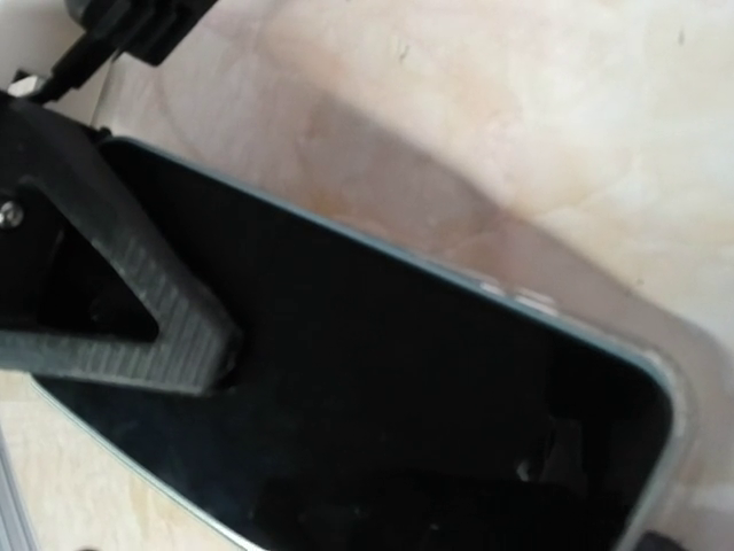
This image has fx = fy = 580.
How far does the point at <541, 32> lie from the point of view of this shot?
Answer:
12.5 cm
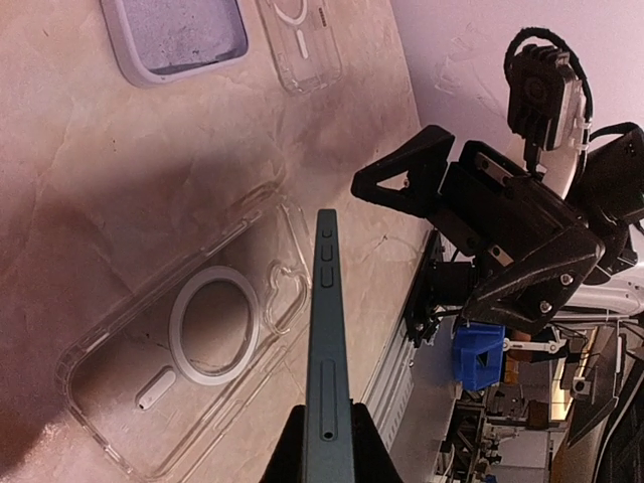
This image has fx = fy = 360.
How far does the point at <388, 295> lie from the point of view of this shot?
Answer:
36.5 cm
